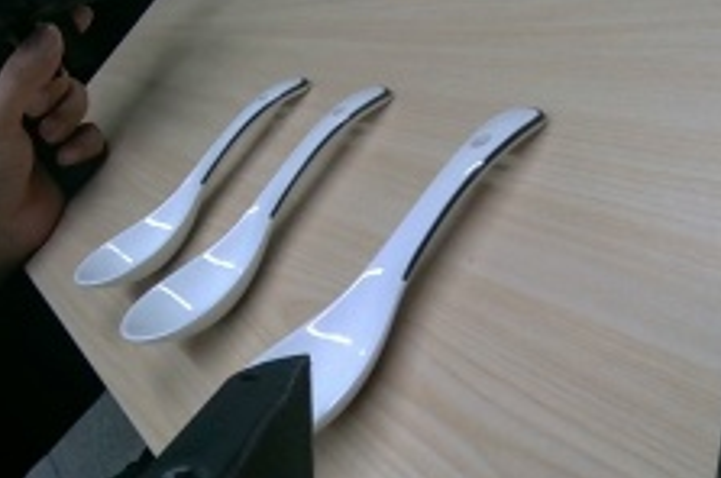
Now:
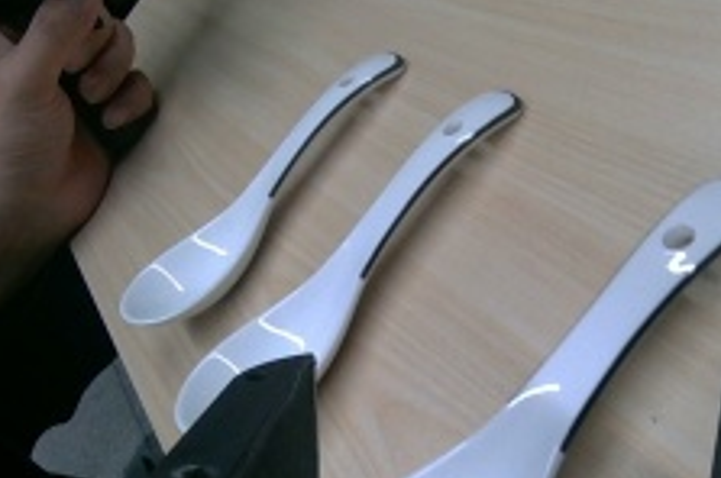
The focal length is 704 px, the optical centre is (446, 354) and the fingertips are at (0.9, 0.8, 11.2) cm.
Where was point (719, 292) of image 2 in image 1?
[511, 176]
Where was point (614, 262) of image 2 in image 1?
[439, 168]
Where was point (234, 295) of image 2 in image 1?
[174, 262]
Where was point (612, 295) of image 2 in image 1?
[434, 187]
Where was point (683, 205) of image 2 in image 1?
[485, 124]
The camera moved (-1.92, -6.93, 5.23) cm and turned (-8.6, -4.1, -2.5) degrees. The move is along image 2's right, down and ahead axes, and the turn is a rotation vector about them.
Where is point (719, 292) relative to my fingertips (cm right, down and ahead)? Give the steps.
Match in image 1: (511, 176)
Lens distortion: small
Without the rotation = (511, 176) rotated by (8.6, 4.1, 2.5) degrees = (578, 60)
Parallax in y = 60 - 292 = -232 px
Pixels from centre = 60 - 354 = -294 px
Depth = (focal length · move down - pixels from centre · move ahead) / parallax = (704 · (-6.93) - (-294) · 5.23) / (-232) = (-4878.72 - (-1537.62)) / (-232) = -3341.1 / (-232) = 14.4 cm
Right of the camera = (x - centre x) · depth / focal length = (719 - 446) · 14.4 / 704 = 5.6 cm
Down from the camera = (y - centre y) · depth / focal length = (292 - 354) · 14.4 / 704 = -1.3 cm
Offset = (right, down, depth) - fingertips = (5.6, -1.3, 14.4) - (0.9, 0.8, 11.2) = (4.7, -2.1, 3.2) cm
If I closed now, would that point be between the fingertips? no
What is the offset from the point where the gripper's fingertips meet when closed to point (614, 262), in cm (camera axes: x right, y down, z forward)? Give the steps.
Match in image 1: (439, 168)
Lens distortion: small
Without the rotation = (439, 168) rotated by (8.6, 4.1, 2.5) degrees = (501, 50)
Parallax in y = 50 - 262 = -212 px
Pixels from centre = 50 - 354 = -304 px
Depth = (focal length · move down - pixels from centre · move ahead) / parallax = (704 · (-6.93) - (-304) · 5.23) / (-212) = (-4878.72 - (-1589.92)) / (-212) = -3288.8 / (-212) = 15.5 cm
Right of the camera = (x - centre x) · depth / focal length = (614 - 446) · 15.5 / 704 = 3.7 cm
Down from the camera = (y - centre y) · depth / focal length = (262 - 354) · 15.5 / 704 = -2.0 cm
Offset = (right, down, depth) - fingertips = (3.7, -2.0, 15.5) - (0.9, 0.8, 11.2) = (2.8, -2.8, 4.3) cm
If I closed now, would that point be between the fingertips? no
